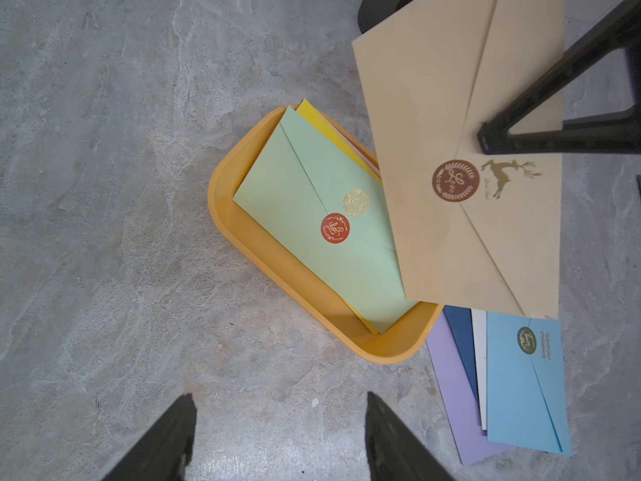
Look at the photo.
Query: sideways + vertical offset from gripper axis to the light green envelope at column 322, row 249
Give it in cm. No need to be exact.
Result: 4 cm right, then 4 cm down
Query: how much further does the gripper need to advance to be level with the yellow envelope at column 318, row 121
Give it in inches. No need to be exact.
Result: about 9 in
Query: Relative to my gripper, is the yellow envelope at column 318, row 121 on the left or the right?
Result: right
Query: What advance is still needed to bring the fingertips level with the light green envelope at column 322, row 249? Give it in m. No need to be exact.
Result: about 0.20 m
